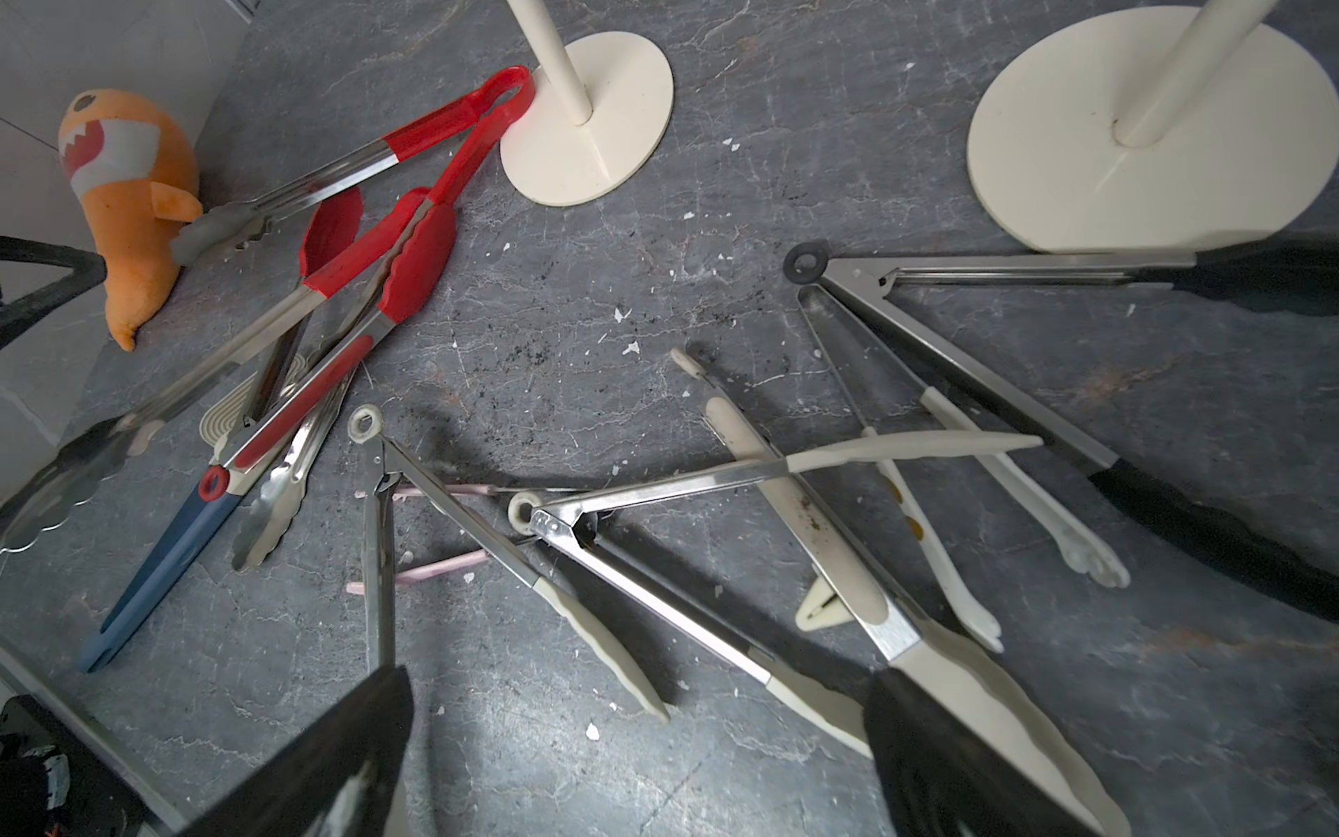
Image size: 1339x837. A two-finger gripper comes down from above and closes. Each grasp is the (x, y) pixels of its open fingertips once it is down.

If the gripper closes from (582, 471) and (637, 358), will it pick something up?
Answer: No

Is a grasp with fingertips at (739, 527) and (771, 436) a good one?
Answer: Yes

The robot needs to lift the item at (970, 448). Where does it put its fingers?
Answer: [[728, 528], [768, 441]]

